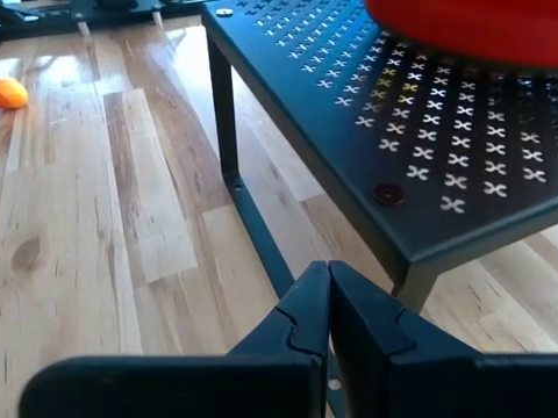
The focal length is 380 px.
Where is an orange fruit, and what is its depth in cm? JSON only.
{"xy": [6, 91], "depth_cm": 38.4}
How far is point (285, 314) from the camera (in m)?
0.07
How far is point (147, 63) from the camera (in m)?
0.48
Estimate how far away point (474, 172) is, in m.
0.12
